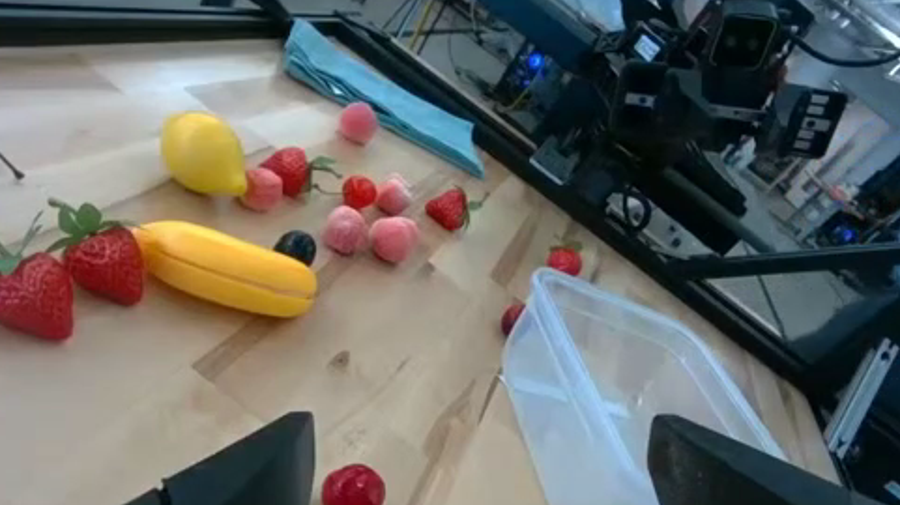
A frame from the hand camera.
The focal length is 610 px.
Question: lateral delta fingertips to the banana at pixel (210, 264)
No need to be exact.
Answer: left: 13 cm

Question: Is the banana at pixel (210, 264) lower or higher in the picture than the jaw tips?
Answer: higher

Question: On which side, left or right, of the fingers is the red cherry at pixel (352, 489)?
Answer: left

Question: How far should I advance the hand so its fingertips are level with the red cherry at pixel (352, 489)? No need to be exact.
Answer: ~15 cm

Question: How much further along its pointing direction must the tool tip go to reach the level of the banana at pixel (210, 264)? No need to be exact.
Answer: ~23 cm

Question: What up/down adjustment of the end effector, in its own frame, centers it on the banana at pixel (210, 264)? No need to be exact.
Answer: down: 2 cm

